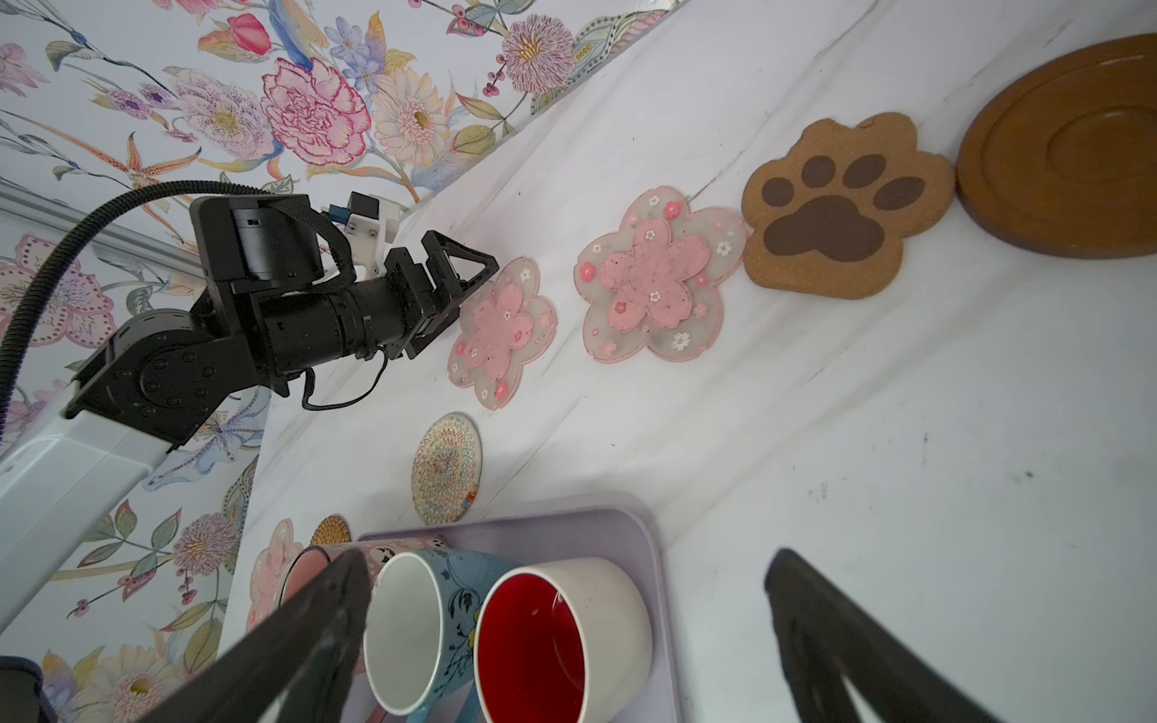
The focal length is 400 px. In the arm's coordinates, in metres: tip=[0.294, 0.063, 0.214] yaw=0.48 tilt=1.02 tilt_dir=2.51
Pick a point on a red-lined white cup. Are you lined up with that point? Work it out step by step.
Red-lined white cup: pixel (564, 638)
Spot straight below the gripper: (752, 542)
Offset right in the image ≈ -0.134 m
Offset up in the image ≈ -0.060 m
Image right, in the arm's axes = (cos(yaw), sin(yaw)) = (cos(0.48), sin(0.48)) = (0.887, 0.462)
Image up, in the arm's axes = (-sin(yaw), cos(yaw)) = (-0.462, 0.887)
Move = offset right · image right + offset up · image up = -0.134 · (0.887, 0.462) + (-0.060) · (-0.462, 0.887) = (-0.091, -0.115) m
New position = tip + move = (0.294, 0.063) + (-0.091, -0.115) = (0.203, -0.052) m
Distance to move = √((-0.091)² + (-0.115)²) = 0.147 m
Lined up (within 0.02 m)? 0.147 ≥ 0.02, so no
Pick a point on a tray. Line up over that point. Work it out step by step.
Tray: pixel (600, 531)
Spot straight below the gripper: (752, 542)
Offset right in the image ≈ -0.104 m
Offset up in the image ≈ 0.006 m
Image right, in the arm's axes = (cos(yaw), sin(yaw)) = (cos(0.48), sin(0.48)) = (0.887, 0.462)
Image up, in the arm's axes = (-sin(yaw), cos(yaw)) = (-0.462, 0.887)
Move = offset right · image right + offset up · image up = -0.104 · (0.887, 0.462) + 0.006 · (-0.462, 0.887) = (-0.095, -0.043) m
New position = tip + move = (0.294, 0.063) + (-0.095, -0.043) = (0.199, 0.020) m
Distance to move = √((-0.095)² + (-0.043)²) = 0.104 m
Lined up before the move (within 0.02 m)? 0.104 ≥ 0.02, so no
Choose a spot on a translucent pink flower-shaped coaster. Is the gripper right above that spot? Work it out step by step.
Translucent pink flower-shaped coaster: pixel (648, 272)
Spot straight below the gripper: (752, 542)
Offset right in the image ≈ -0.048 m
Offset up in the image ≈ 0.195 m
Image right, in the arm's axes = (cos(yaw), sin(yaw)) = (cos(0.48), sin(0.48)) = (0.887, 0.462)
Image up, in the arm's axes = (-sin(yaw), cos(yaw)) = (-0.462, 0.887)
Move = offset right · image right + offset up · image up = -0.048 · (0.887, 0.462) + 0.195 · (-0.462, 0.887) = (-0.133, 0.151) m
New position = tip + move = (0.294, 0.063) + (-0.133, 0.151) = (0.161, 0.214) m
Distance to move = √((-0.133)² + 0.151²) = 0.201 m
Lined up (within 0.02 m)? 0.201 ≥ 0.02, so no
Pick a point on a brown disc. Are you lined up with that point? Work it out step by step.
Brown disc: pixel (1034, 167)
Spot straight below the gripper: (752, 542)
Offset right in the image ≈ 0.172 m
Offset up in the image ≈ 0.170 m
Image right, in the arm's axes = (cos(yaw), sin(yaw)) = (cos(0.48), sin(0.48)) = (0.887, 0.462)
Image up, in the arm's axes = (-sin(yaw), cos(yaw)) = (-0.462, 0.887)
Move = offset right · image right + offset up · image up = 0.172 · (0.887, 0.462) + 0.170 · (-0.462, 0.887) = (0.074, 0.230) m
New position = tip + move = (0.294, 0.063) + (0.074, 0.230) = (0.368, 0.293) m
Distance to move = √(0.074² + 0.230²) = 0.242 m
Lined up (within 0.02 m)? 0.242 ≥ 0.02, so no
